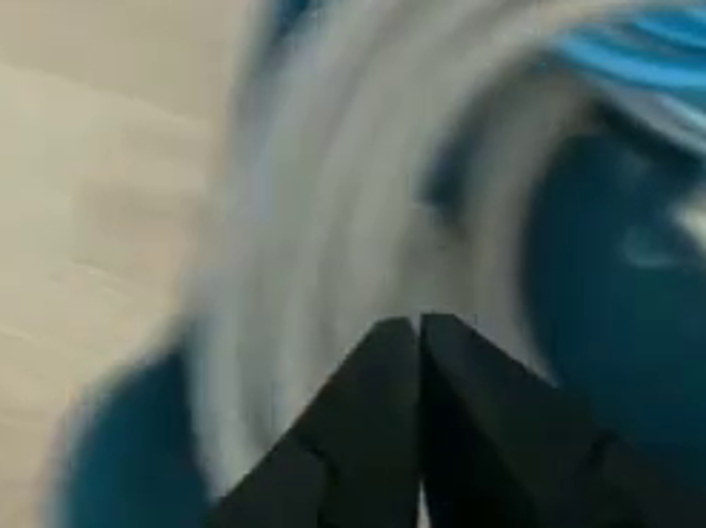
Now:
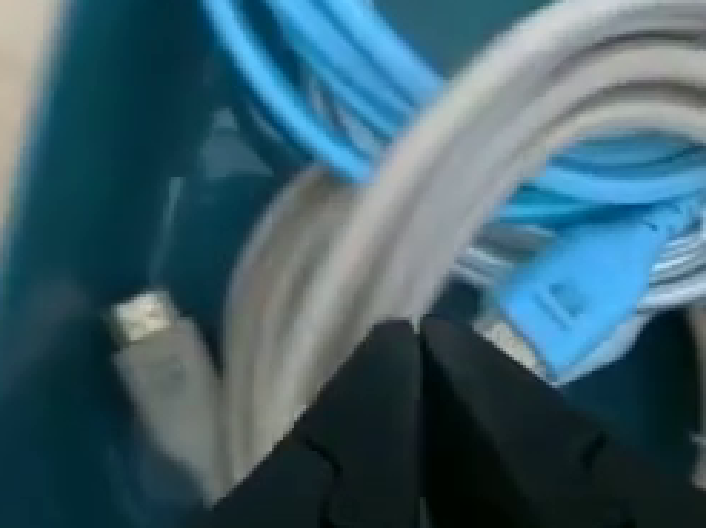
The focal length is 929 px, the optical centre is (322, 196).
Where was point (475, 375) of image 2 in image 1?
on the gripper
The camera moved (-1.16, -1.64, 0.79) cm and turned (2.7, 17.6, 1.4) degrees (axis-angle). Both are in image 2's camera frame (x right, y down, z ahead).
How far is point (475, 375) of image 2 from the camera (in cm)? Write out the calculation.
Same point in image 1: it moves with the camera, so can't triangulate
Estimated depth ≈ 8.6 cm
